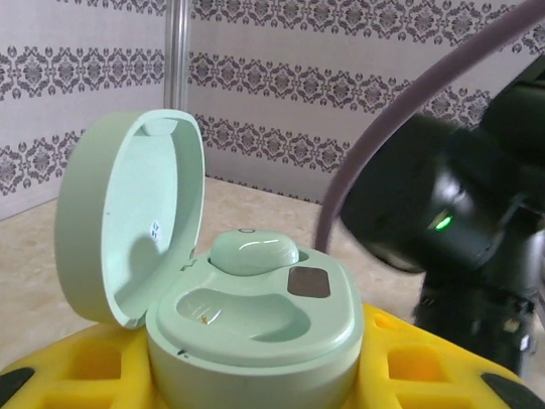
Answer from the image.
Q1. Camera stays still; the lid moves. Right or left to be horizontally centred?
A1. right

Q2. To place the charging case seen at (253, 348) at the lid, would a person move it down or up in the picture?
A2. up

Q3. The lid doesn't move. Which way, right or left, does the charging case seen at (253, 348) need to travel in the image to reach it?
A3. left

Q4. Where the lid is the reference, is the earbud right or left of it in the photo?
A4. right

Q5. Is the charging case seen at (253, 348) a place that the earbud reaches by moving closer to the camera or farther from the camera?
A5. closer

